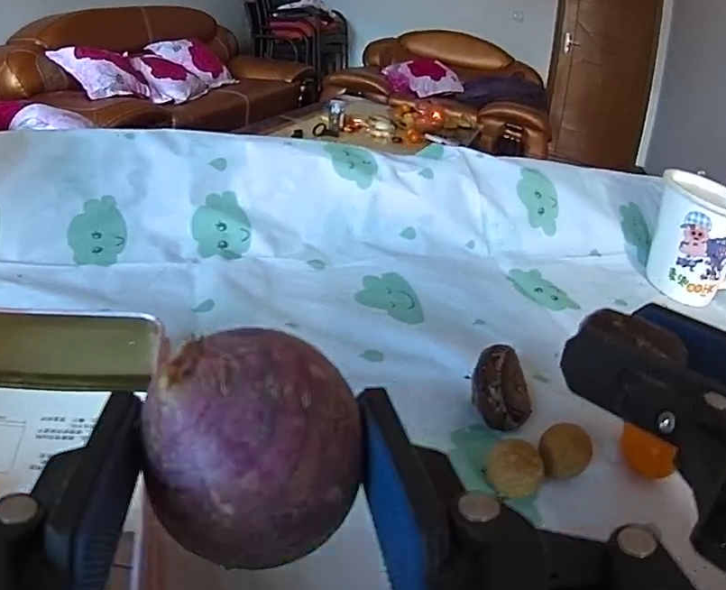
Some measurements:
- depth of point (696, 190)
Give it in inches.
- Estimated at 17.3 in.
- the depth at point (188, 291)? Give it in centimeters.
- Point (188, 291) sits about 33.4 cm away.
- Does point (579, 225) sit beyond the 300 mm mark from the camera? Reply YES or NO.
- YES.
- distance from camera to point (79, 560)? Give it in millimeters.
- It's roughly 66 mm from the lens.
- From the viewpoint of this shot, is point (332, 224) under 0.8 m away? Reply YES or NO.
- YES.
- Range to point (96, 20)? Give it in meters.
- Roughly 2.451 m.
